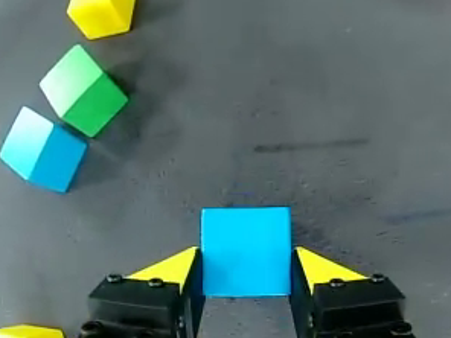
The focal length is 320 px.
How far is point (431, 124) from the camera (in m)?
0.144
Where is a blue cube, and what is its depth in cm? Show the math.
Pixel: (246, 251)
Opposite edges: (201, 252), (290, 252)
Apparent span = 290 − 201 = 89 px
True span ≈ 2.9 cm
Distance = focal length × true span ÷ apparent span = 320 × 2.9 ÷ 89 = 10.4 cm
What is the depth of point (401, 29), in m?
0.163
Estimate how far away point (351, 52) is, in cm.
16.0
